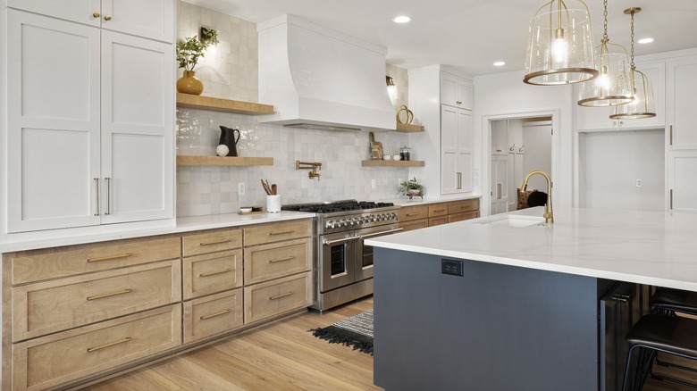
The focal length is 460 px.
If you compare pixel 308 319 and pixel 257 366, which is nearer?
pixel 257 366

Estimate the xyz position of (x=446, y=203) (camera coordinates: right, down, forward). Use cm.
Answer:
(125, 11, 580)

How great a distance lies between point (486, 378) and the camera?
2045mm

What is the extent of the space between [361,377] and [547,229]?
4.67 ft

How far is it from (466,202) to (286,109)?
3282 millimetres

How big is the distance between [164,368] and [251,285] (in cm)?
83

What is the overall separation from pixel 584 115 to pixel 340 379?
4895mm

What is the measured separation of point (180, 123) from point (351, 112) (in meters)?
1.65

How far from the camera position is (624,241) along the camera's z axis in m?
2.29

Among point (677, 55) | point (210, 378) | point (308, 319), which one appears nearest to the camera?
point (210, 378)

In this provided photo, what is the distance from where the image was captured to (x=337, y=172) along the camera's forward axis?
5.06 m

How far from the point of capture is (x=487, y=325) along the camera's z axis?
2045 millimetres

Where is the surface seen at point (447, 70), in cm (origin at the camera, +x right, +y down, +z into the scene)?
(132, -166, 608)

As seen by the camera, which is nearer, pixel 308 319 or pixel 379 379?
pixel 379 379

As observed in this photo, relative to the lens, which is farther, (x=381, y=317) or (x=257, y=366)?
(x=257, y=366)

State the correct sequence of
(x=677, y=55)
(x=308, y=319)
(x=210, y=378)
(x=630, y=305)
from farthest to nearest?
(x=677, y=55), (x=308, y=319), (x=210, y=378), (x=630, y=305)

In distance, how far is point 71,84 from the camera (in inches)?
99.6

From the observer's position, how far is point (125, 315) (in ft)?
8.92

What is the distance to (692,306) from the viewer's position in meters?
2.32

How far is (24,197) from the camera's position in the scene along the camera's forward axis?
2.38 meters

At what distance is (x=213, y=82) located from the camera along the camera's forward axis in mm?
3846

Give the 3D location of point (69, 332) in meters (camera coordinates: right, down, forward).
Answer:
(-1.52, 0.75, 2.49)

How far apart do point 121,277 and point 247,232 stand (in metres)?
0.96
